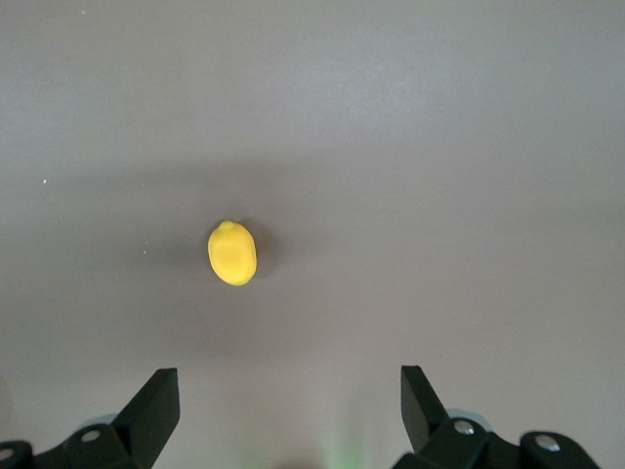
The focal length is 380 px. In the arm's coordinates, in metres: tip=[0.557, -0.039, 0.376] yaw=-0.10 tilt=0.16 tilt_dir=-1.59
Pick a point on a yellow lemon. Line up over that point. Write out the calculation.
Yellow lemon: at (230, 241)
Where the gripper would land: (300, 205)
Offset right in the image: about -0.088 m
Offset up in the image: about -0.035 m
Image right, in the arm's axes = (cos(yaw), sin(yaw)) = (cos(-0.10), sin(-0.10)) = (0.995, -0.100)
Image up, in the arm's axes = (-sin(yaw), cos(yaw)) = (0.100, 0.995)
Move = offset right * image right + offset up * image up = -0.088 * (0.995, -0.100) + (-0.035) * (0.100, 0.995) = (-0.091, -0.026) m
New position = tip + move = (0.557, -0.039) + (-0.091, -0.026) = (0.466, -0.065) m
Length of the move = sqrt((-0.091)^2 + (-0.026)^2) = 0.095 m
Lined up before moving (within 0.02 m)? 0.095 >= 0.02, so no
